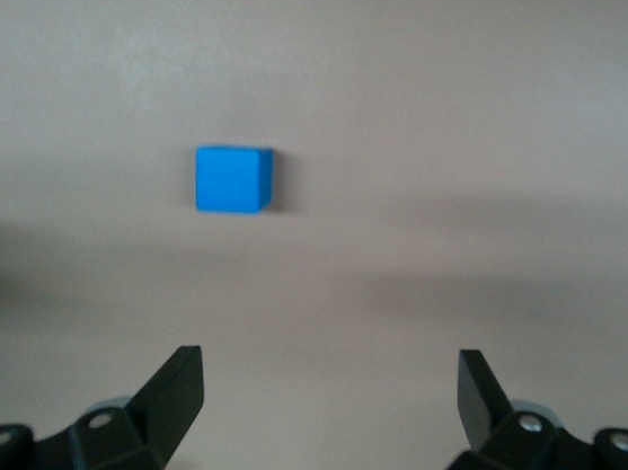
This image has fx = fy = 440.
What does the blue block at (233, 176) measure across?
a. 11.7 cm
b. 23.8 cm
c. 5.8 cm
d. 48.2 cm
c

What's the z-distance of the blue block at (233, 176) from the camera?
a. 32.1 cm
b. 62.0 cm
a

